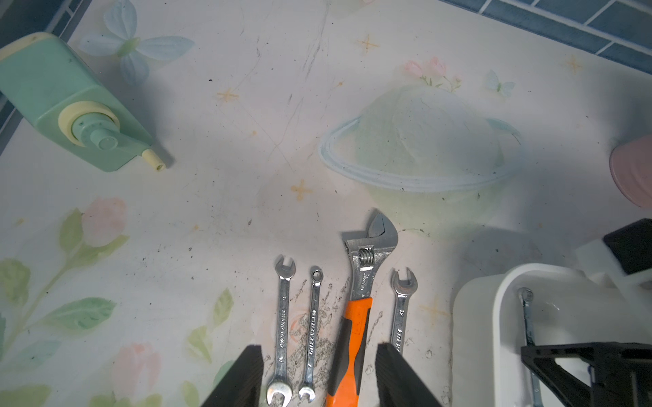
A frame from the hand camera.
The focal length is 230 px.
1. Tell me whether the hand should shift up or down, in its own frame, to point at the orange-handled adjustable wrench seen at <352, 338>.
down
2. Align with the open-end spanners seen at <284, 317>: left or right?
left
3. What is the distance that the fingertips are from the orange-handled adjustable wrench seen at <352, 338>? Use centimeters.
approx. 13.1 centimeters
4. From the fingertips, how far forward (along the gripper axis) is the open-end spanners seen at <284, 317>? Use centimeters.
approx. 9.2 centimeters
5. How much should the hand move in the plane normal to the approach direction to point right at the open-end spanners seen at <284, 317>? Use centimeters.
3.3 centimeters left, then 9.1 centimeters down
